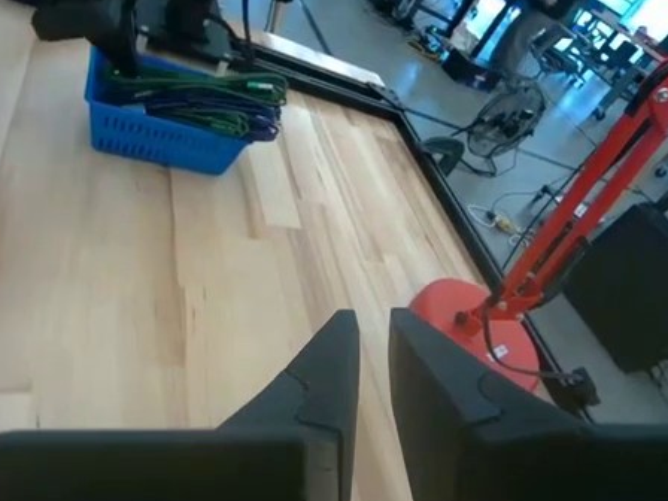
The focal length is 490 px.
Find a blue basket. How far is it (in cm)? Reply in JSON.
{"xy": [136, 136], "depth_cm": 43.4}
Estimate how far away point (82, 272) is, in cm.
35.6
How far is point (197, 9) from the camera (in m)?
0.626
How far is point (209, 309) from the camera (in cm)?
38.6
